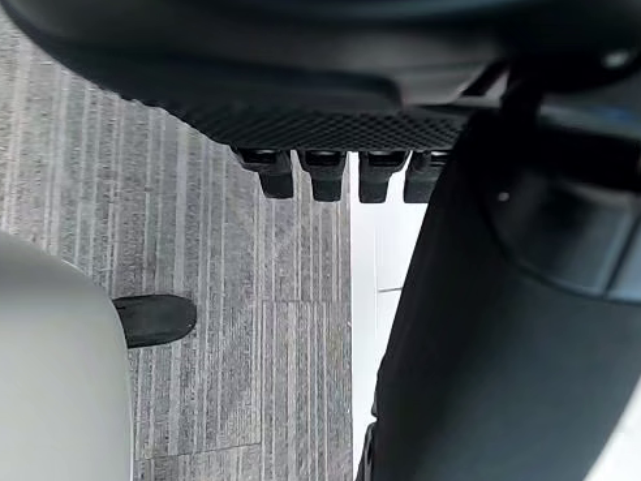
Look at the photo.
the spot at pixel (x=228, y=197) further from lens than the spot at pixel (x=405, y=317)
Answer: yes
the spot at pixel (x=185, y=360) further from lens than the spot at pixel (x=392, y=147)
Answer: yes
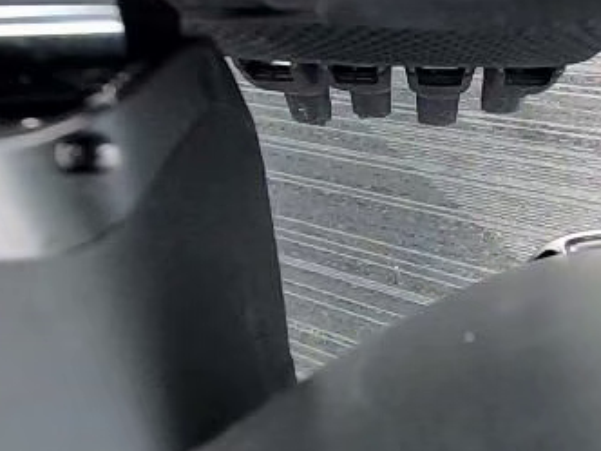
the spot at pixel (x=420, y=47) further from lens than the spot at pixel (x=310, y=143)
Answer: no
the spot at pixel (x=194, y=2) further from lens than the spot at pixel (x=518, y=214)
Answer: no
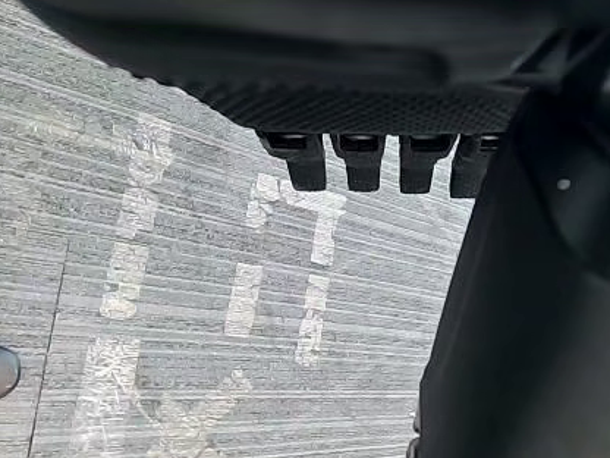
the spot at pixel (x=337, y=388) further from lens than the spot at pixel (x=100, y=94)
Answer: yes
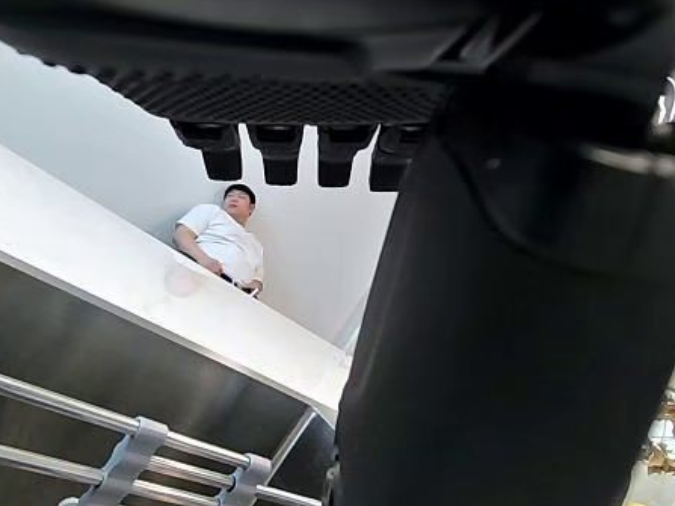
the spot at pixel (x=479, y=494) further from lens than the spot at pixel (x=295, y=115)
Answer: no
